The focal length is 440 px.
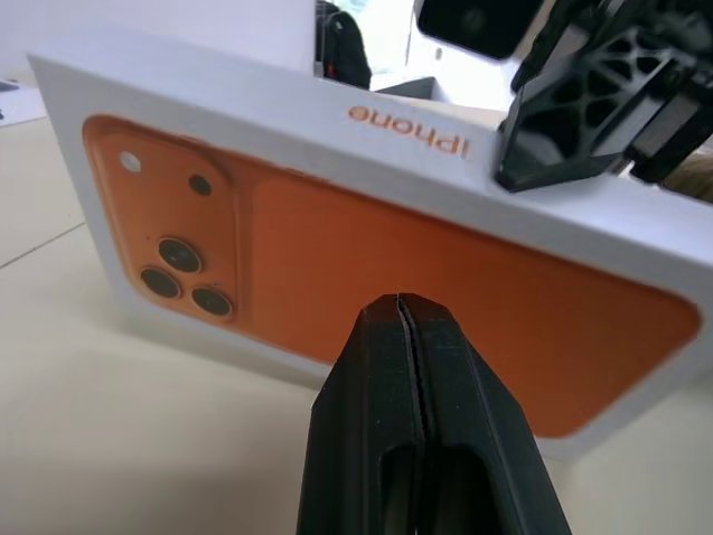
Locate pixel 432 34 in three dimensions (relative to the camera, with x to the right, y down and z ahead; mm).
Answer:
(30, -92, 172)

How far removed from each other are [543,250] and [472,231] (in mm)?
17

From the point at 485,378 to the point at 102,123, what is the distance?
11.1cm

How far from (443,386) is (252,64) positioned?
0.096 meters

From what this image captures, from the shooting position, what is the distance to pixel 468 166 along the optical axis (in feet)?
0.336

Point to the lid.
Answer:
(368, 256)

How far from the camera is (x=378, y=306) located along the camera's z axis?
0.284 ft

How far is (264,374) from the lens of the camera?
0.176m

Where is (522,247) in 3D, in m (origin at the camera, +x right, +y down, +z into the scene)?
(0.039, -0.005, 0.103)

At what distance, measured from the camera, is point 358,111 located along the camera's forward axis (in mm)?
108

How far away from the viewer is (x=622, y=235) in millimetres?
96

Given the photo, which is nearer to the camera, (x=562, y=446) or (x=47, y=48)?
(x=47, y=48)

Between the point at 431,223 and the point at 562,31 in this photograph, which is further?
the point at 562,31

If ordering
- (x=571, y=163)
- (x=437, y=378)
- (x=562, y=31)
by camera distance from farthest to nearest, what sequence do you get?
(x=562, y=31) → (x=571, y=163) → (x=437, y=378)

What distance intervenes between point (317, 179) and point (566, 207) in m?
0.058

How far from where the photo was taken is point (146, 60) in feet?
0.359

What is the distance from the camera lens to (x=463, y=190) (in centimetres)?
9.9

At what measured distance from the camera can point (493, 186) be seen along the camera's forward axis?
0.099 m
